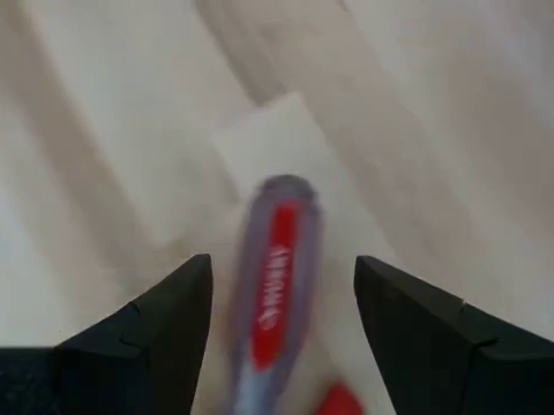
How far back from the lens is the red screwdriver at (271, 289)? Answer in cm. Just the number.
12.6
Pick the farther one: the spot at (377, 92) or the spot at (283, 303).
spot at (377, 92)
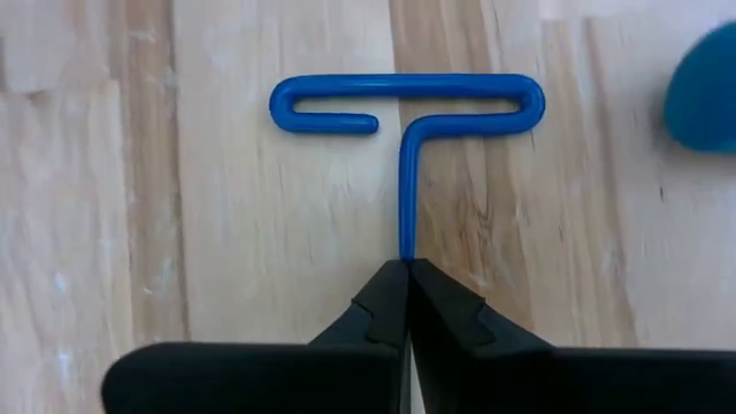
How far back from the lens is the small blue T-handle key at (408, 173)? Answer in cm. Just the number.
9.6
